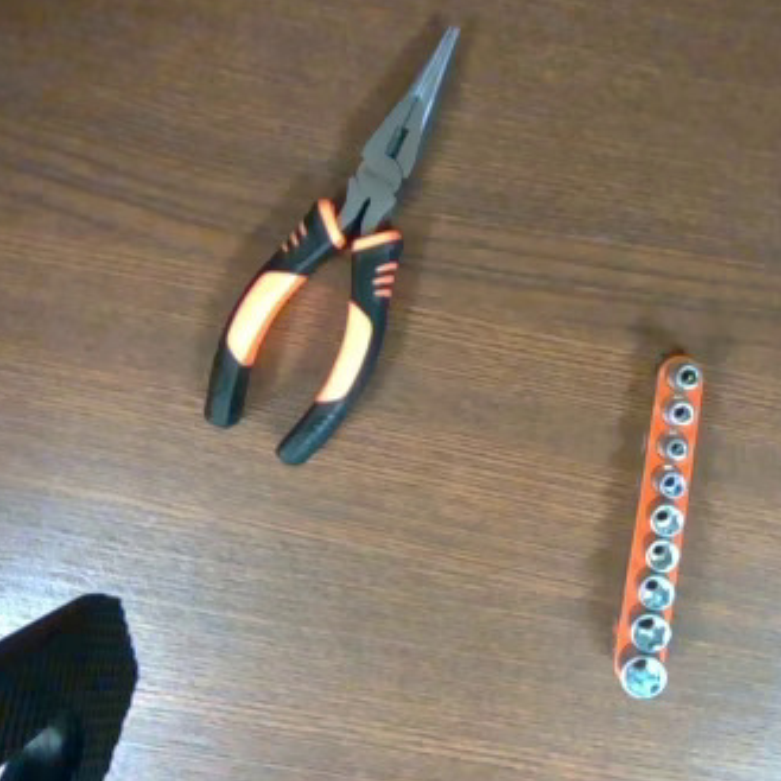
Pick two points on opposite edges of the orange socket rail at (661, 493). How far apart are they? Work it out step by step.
Actual size ≈ 12.1 cm
Opposite edges: (635, 697), (680, 355)
Size in pixels = sqrt((680 - 635)^2 + (697 - 355)^2) = 345 px
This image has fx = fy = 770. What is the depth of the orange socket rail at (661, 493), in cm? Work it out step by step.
Depth = focal length * actual size / size in pixels = 770 * 12.1 / 345 = 27.0 cm
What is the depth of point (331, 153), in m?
0.286
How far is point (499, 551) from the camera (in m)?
0.290
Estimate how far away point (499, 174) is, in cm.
28.5
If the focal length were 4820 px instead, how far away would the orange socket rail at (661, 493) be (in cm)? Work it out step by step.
Depth = focal length * actual size / size in pixels = 4820 * 12.1 / 345 = 169.0 cm
